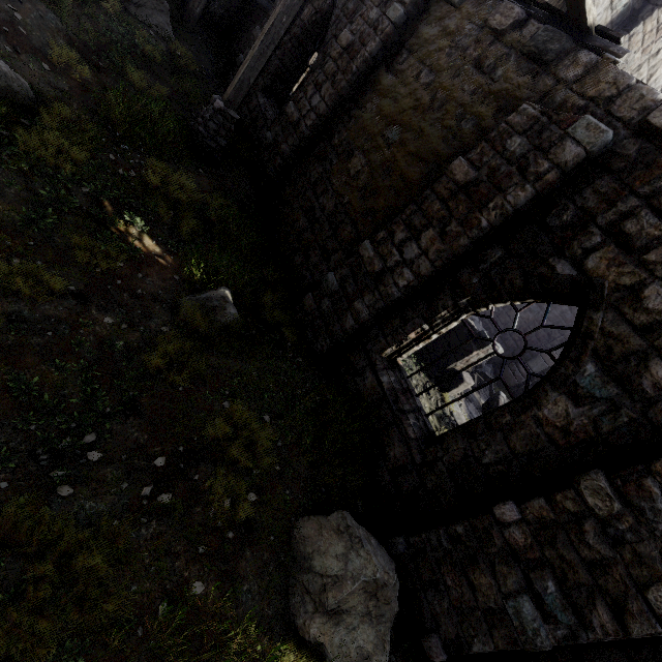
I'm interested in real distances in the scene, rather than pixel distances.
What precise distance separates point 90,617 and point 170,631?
0.60 meters

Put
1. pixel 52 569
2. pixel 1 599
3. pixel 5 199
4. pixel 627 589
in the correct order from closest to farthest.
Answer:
pixel 1 599
pixel 52 569
pixel 627 589
pixel 5 199

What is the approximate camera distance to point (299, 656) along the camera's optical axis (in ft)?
10.7

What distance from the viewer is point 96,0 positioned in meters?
7.77

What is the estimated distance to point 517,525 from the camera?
389cm

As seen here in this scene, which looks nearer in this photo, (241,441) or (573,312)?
(241,441)

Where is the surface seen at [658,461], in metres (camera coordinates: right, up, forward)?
(3.24, -1.29, 3.27)

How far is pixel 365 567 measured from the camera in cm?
387

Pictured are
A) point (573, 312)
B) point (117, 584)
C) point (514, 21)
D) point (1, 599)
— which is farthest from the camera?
point (573, 312)

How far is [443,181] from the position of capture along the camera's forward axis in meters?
5.44

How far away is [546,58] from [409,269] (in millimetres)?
3671

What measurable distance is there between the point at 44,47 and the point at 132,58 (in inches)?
96.2

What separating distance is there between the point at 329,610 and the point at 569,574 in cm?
259

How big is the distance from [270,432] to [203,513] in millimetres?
1277

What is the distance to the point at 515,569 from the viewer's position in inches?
151

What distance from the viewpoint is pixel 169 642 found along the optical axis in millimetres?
2719

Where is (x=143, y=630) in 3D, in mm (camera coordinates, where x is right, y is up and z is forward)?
(-1559, -2486, 2748)

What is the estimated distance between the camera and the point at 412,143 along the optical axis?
639 cm

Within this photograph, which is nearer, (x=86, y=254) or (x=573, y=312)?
(x=86, y=254)

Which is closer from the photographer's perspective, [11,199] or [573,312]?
[11,199]

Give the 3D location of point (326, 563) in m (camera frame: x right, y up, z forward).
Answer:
(-0.05, -2.72, 3.87)

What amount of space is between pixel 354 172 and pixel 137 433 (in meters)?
6.45

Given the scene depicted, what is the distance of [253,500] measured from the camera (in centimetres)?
398
